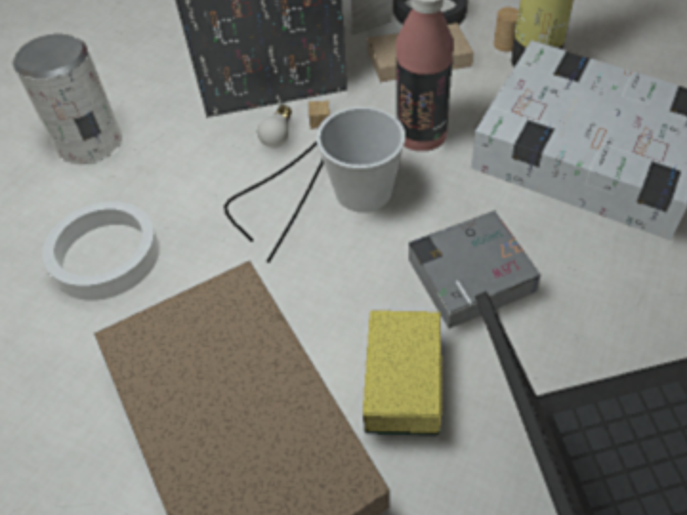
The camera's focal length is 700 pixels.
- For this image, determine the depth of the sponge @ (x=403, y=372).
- In camera coordinates, the sponge @ (x=403, y=372) has a depth of 55.4 cm.
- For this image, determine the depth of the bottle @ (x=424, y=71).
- In camera coordinates, the bottle @ (x=424, y=71) has a depth of 65.5 cm.
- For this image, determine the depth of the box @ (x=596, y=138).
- In camera coordinates, the box @ (x=596, y=138) has a depth of 66.5 cm.
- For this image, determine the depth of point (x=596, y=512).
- In camera coordinates, point (x=596, y=512) has a depth of 50.6 cm.
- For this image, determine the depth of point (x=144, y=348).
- In camera coordinates, point (x=144, y=348) has a depth of 58.1 cm.
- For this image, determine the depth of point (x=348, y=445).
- In camera coordinates, point (x=348, y=445) has a depth of 52.3 cm.
